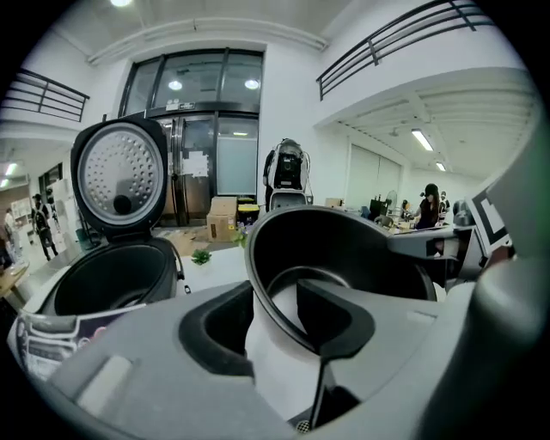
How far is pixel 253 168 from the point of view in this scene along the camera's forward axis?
9.066ft

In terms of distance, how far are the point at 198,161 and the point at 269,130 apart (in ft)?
5.245

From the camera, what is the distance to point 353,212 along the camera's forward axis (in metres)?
2.717

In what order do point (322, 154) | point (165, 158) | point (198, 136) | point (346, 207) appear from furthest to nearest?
point (346, 207) > point (322, 154) > point (198, 136) > point (165, 158)

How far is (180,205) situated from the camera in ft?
8.317

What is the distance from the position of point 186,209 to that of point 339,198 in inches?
146.65

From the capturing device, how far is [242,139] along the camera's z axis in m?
2.511

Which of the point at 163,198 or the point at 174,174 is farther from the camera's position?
the point at 174,174

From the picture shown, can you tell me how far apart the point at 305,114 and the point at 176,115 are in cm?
277.9

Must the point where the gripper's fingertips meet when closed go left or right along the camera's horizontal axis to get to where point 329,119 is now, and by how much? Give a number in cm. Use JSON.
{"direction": "right", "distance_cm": 109.3}

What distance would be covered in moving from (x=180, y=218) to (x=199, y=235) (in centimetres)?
82.8

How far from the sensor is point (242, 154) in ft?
8.562

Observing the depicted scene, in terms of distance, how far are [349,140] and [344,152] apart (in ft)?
1.263

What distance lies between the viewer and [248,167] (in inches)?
107.42

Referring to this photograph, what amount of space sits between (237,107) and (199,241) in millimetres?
2796

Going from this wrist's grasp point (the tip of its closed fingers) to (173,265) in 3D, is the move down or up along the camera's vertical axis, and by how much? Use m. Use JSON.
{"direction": "down", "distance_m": 0.028}

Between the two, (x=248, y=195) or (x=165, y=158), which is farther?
(x=248, y=195)

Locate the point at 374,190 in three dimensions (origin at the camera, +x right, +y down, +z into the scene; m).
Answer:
(3.290, -0.917, 3.582)

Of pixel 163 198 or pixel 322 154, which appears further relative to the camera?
pixel 322 154

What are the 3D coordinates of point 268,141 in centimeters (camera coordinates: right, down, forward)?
(-10.6, -156.4, 240.6)

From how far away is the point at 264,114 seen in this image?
7.249 ft

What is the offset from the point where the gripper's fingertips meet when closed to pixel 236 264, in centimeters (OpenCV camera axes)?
(-15.1, 12.5, 36.5)

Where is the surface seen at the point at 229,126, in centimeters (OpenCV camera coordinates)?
(-95.2, -195.4, 234.8)

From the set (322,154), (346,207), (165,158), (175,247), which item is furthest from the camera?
(346,207)

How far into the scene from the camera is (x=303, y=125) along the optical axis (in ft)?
7.962

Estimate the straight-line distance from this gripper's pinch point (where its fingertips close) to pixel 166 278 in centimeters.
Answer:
17.4

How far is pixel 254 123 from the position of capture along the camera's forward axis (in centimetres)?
246.0
